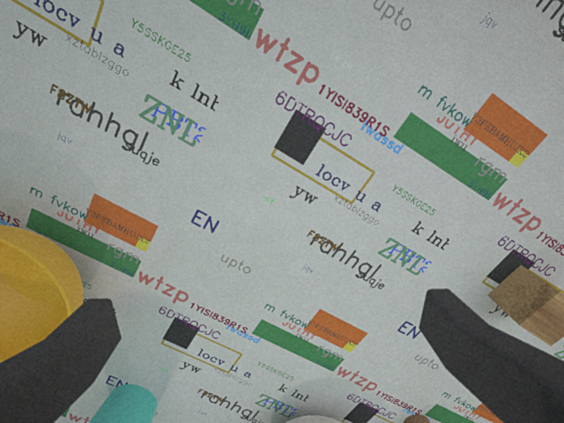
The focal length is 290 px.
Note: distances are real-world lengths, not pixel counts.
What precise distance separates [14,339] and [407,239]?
34.6 centimetres

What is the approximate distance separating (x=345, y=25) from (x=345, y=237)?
0.507ft

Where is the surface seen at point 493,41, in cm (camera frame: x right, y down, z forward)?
(14.1, -11.3, 19.1)

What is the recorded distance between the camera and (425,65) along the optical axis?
0.646 feet

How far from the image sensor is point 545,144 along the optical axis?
0.703 ft

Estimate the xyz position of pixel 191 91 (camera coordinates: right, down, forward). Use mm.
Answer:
(-64, -85, 205)

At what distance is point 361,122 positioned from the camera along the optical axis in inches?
8.29

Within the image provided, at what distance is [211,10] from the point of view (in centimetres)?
18.7

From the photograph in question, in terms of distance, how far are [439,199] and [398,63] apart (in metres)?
0.11

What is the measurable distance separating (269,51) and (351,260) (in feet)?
0.57

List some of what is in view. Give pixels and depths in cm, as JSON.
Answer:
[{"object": "bowl", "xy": [33, 289], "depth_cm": 26.1}, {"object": "cube", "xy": [531, 304], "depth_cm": 22.7}]

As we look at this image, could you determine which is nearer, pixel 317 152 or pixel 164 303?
pixel 317 152

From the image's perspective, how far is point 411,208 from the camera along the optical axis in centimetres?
23.4

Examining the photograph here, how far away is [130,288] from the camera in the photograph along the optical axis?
26.5 cm

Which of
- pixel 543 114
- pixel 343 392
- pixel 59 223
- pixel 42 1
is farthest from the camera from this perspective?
pixel 343 392

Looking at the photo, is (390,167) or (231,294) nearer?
(390,167)

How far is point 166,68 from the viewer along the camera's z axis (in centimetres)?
20.0

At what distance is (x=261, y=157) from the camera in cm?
22.1
